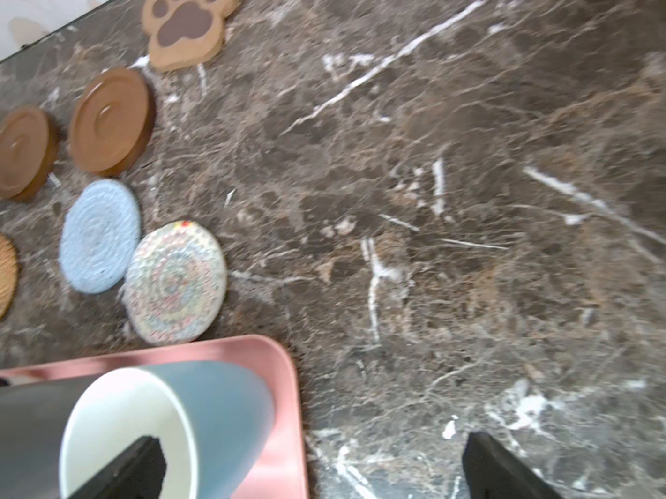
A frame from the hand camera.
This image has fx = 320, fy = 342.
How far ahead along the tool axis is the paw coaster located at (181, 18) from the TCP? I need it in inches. 13.2 in
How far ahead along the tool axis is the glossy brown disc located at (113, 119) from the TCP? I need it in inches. 12.0 in
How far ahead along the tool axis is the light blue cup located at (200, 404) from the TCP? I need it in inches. 1.9 in
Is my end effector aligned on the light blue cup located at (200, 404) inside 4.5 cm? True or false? false
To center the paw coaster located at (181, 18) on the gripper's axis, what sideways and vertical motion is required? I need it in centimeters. left by 13.0 cm / up by 16.0 cm
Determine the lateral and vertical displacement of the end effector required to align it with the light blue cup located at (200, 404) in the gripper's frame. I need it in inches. left by 2.1 in / down by 1.3 in
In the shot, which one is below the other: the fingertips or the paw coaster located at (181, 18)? the fingertips
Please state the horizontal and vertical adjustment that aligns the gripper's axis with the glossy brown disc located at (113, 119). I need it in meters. left by 0.207 m / up by 0.073 m
